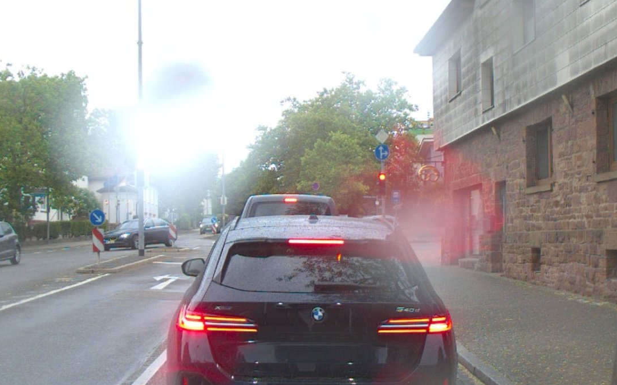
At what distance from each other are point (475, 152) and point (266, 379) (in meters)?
18.9

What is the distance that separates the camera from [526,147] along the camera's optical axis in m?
19.2

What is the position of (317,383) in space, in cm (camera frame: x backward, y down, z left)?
(-518, 103, -5)

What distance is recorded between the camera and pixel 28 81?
5573cm

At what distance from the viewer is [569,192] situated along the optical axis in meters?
16.7

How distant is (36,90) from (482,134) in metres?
41.5

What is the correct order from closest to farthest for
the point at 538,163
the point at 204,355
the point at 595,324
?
the point at 204,355 → the point at 595,324 → the point at 538,163

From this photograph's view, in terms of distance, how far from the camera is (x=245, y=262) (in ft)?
17.4

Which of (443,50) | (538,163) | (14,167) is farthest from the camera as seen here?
(14,167)

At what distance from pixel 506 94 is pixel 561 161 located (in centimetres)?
312

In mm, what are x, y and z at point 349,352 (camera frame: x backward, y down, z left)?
(-5259, 878, -235)

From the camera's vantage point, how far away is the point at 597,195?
1527 centimetres

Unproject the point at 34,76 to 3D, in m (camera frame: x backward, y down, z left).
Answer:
(-56.85, -6.83, 16.82)

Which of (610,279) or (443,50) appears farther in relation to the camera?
(443,50)

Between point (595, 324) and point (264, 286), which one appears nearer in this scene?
point (264, 286)

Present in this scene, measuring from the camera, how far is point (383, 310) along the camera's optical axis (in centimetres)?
528

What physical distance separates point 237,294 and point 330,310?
571 mm

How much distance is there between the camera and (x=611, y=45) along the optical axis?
1398cm

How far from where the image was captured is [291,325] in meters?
5.27

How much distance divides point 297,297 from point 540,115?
14.0m

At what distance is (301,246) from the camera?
209 inches

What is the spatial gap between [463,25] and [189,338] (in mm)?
19537

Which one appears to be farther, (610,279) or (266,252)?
(610,279)
